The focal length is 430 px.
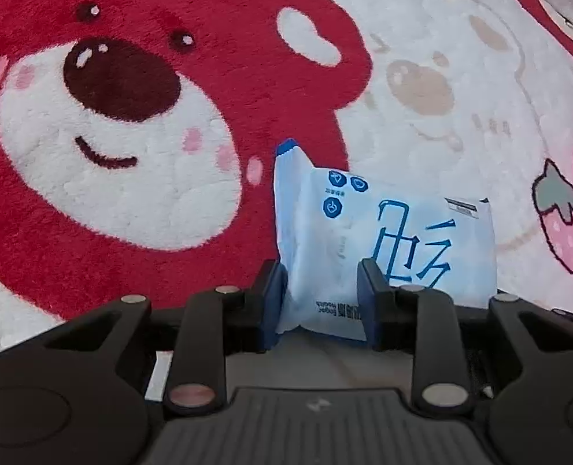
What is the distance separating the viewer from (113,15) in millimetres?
173

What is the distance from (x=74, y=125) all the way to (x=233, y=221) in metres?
0.076

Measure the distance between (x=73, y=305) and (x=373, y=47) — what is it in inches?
7.96

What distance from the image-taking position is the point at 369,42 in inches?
8.94

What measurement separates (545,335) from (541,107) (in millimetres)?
254

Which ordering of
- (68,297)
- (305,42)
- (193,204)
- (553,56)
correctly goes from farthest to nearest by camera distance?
(553,56), (305,42), (193,204), (68,297)

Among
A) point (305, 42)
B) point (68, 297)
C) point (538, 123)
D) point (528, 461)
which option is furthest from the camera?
point (538, 123)

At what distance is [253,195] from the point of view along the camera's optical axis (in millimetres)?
176

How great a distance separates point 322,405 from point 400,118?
7.37 inches

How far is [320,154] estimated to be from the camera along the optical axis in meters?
0.194

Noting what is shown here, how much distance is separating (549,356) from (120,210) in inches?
5.65

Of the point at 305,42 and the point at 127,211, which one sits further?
the point at 305,42

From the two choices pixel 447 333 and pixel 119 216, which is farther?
pixel 119 216

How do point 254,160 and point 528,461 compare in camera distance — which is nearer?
point 528,461

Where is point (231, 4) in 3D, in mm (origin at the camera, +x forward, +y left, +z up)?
(199, 30, 116)

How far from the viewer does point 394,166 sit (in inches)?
8.14

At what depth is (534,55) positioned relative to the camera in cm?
28.1

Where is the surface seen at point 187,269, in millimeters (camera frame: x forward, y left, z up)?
(158, 37, -14)

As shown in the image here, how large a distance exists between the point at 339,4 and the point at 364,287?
0.576 ft

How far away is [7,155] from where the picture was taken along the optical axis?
0.140 meters

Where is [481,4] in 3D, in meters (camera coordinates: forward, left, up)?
(0.278, -0.152, 0.174)

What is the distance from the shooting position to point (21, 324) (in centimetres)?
12.6

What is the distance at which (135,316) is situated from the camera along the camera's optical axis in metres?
0.091
